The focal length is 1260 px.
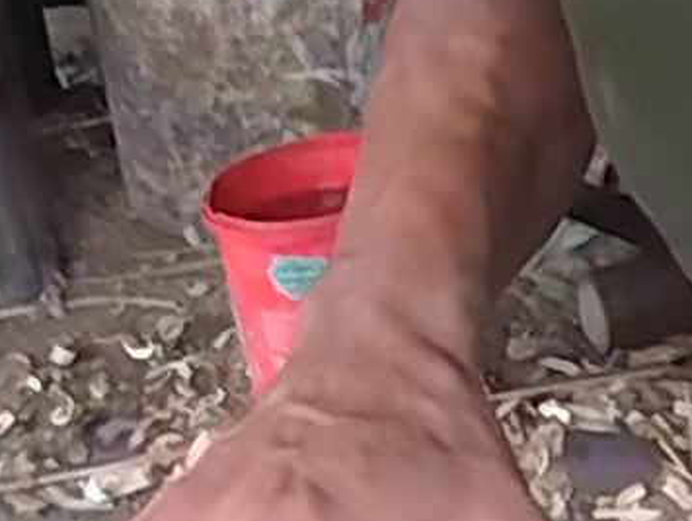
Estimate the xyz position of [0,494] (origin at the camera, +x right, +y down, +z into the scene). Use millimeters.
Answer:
(-212, 143, 805)

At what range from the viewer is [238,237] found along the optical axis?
778 mm

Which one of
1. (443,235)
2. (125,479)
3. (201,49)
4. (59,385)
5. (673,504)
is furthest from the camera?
(201,49)

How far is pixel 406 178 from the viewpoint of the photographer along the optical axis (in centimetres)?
35.3

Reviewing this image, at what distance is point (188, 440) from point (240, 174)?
0.175 metres

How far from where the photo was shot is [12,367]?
3.089 feet

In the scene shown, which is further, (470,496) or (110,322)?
(110,322)

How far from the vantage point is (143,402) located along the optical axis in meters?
0.881

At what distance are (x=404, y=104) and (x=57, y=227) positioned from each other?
732 millimetres

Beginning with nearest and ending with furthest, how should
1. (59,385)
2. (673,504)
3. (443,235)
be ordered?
1. (443,235)
2. (673,504)
3. (59,385)

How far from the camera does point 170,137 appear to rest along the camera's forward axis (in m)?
1.065

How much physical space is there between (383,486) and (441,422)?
2.5cm

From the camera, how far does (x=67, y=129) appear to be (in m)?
1.404

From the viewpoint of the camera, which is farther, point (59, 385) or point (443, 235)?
point (59, 385)

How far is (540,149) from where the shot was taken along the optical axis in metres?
0.393

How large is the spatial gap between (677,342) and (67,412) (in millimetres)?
423

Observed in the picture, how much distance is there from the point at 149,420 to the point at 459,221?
1.839ft

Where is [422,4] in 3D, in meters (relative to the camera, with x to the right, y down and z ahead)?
(0.026, -0.087, 0.424)

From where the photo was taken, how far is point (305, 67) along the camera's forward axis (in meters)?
1.022

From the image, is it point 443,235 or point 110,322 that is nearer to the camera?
point 443,235

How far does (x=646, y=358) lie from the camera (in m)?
0.849

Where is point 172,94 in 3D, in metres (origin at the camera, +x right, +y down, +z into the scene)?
(-0.142, -0.136, 1.038)

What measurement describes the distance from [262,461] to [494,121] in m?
0.148
